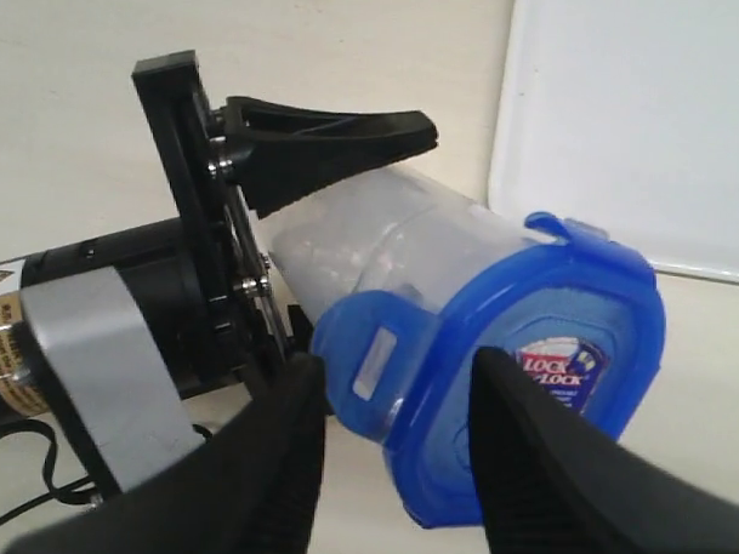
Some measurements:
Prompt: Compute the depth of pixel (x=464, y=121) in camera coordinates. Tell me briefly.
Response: I'd estimate 33.9 cm.

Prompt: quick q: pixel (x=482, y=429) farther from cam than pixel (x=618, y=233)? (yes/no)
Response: No

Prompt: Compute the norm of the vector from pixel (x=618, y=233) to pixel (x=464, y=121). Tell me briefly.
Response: They're about 10.5 cm apart.

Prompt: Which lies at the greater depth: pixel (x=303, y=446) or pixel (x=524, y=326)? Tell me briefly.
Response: Pixel (x=524, y=326) lies farther out.

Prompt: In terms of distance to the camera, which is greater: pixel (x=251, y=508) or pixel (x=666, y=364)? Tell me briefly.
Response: Pixel (x=666, y=364) sits farther back.

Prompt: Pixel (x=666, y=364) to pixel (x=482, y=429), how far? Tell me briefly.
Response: I'd say 25.2 cm.

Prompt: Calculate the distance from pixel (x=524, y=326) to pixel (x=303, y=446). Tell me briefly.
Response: Looks like 7.0 cm.

